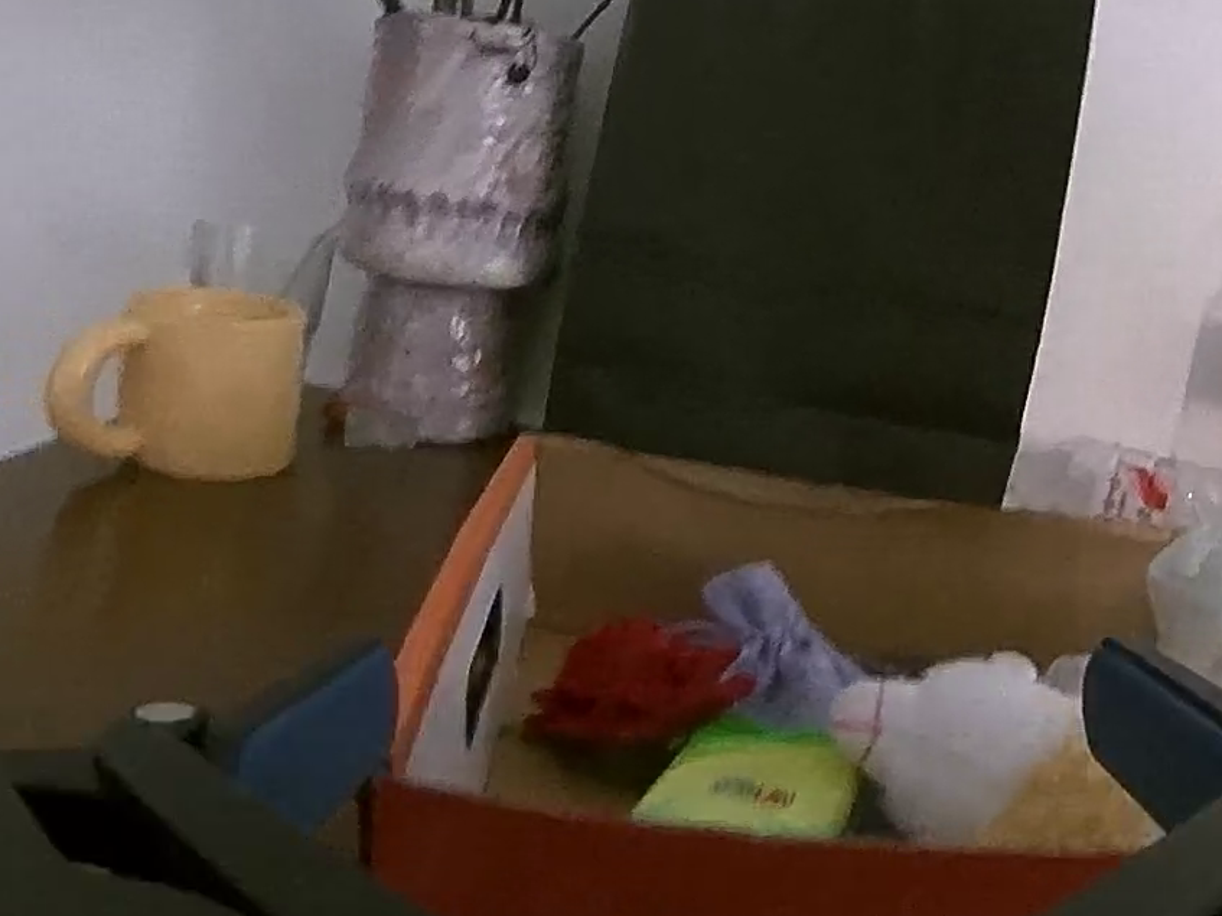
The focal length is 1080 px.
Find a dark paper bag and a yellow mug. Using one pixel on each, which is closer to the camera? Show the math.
Dark paper bag: at (810, 277), depth ≈ 57.1 cm
Yellow mug: at (209, 387), depth ≈ 45.8 cm
Compare the depths: 45.8 < 57.1
Closer to the camera: yellow mug
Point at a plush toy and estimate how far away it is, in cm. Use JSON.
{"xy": [970, 752], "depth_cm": 22.6}
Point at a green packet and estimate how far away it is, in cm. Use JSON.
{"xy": [746, 778], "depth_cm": 25.5}
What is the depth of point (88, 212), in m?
0.718
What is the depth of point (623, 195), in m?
0.566
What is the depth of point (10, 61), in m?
0.703
